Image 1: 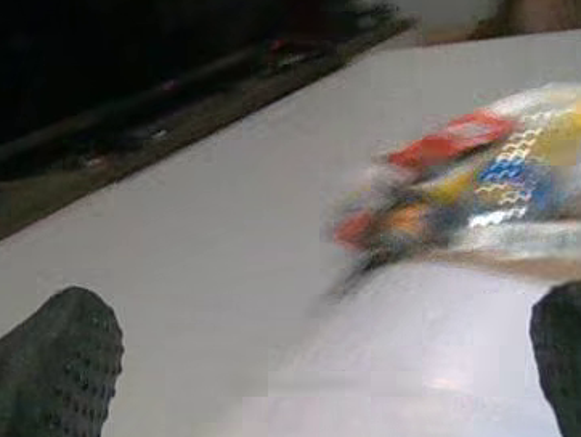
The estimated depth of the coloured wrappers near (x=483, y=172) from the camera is 17in.
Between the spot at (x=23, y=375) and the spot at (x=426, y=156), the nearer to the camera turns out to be the spot at (x=23, y=375).
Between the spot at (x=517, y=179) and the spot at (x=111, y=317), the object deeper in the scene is the spot at (x=517, y=179).
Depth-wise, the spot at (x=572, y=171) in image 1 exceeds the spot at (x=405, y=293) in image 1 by 5in.
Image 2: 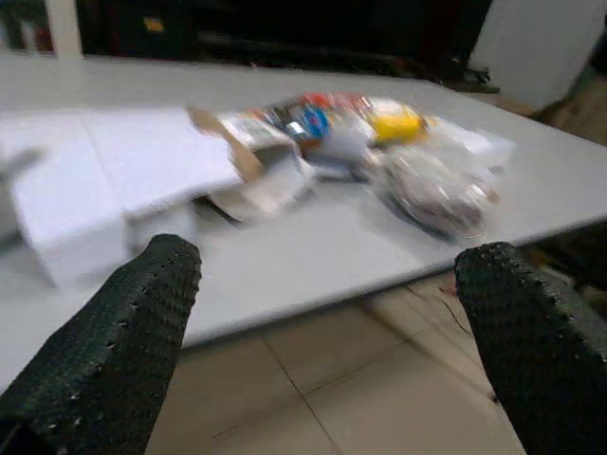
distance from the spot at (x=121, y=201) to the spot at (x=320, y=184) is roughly 9in
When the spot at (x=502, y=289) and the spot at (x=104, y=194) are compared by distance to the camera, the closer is the spot at (x=502, y=289).
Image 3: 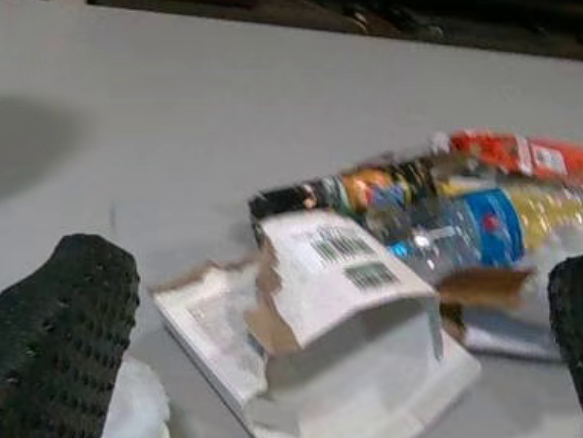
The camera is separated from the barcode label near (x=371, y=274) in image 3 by 10in.
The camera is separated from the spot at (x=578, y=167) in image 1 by 16in.
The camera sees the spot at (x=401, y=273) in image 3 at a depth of 10in.
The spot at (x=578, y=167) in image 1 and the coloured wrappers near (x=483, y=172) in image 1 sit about 2in from each other.
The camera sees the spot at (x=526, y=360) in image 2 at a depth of 3in.
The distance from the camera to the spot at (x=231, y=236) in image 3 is 14in.
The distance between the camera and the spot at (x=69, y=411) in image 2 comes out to 2in.
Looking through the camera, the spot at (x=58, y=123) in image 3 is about 17in away.
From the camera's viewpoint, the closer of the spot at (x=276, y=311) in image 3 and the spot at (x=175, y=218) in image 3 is the spot at (x=276, y=311) in image 3.
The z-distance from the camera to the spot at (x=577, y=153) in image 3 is 16in.
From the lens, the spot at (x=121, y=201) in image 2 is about 9in away.
